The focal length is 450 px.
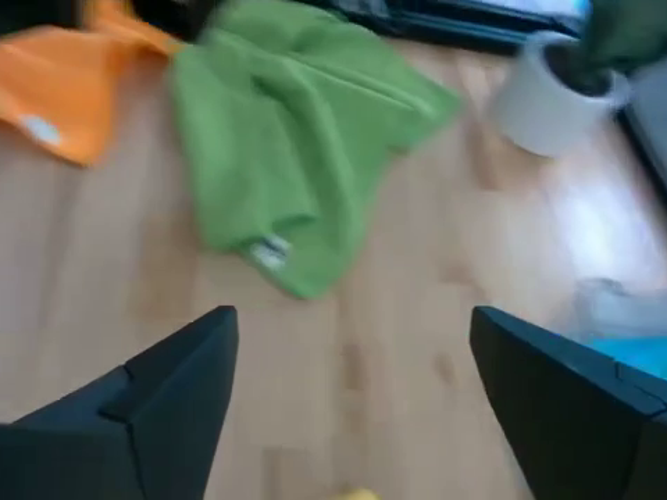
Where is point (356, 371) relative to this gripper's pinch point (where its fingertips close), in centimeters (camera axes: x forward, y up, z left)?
(19.4, -6.3, -0.6)

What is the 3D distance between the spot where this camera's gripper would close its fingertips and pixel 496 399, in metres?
0.032

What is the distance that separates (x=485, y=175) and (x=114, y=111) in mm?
330

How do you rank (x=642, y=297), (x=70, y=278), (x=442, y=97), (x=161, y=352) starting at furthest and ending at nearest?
(x=442, y=97), (x=642, y=297), (x=70, y=278), (x=161, y=352)

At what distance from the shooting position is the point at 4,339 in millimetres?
260

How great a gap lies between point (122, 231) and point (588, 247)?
393mm

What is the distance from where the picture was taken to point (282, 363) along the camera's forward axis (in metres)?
0.294

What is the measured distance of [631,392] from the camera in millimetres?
66

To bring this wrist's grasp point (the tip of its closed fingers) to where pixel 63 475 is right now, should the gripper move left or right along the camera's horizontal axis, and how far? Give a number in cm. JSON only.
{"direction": "left", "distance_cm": 3.6}

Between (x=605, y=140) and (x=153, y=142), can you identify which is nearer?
(x=153, y=142)

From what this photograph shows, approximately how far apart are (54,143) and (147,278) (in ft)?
0.422

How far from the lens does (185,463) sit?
0.074 meters

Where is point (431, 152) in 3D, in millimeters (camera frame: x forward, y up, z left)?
(426, 92, -92)

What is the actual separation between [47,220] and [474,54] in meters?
0.470

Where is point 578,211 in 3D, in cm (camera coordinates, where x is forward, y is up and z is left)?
(43.4, 3.7, -23.5)

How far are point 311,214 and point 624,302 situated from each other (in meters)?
0.282

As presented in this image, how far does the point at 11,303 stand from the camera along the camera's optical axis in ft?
0.888

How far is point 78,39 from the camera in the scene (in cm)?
34.2

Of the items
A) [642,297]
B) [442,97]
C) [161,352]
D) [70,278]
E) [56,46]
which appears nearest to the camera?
[161,352]

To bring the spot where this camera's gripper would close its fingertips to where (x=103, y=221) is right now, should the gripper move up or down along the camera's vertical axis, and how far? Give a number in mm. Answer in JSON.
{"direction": "up", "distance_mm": 39}

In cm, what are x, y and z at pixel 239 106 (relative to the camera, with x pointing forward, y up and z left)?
(36.8, 11.8, 7.7)

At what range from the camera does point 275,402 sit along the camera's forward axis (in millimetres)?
281

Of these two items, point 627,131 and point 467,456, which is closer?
point 467,456

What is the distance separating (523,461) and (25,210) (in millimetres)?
335

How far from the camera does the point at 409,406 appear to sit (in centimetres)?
30.1

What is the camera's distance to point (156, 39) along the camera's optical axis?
0.390 metres

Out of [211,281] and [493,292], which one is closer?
[211,281]
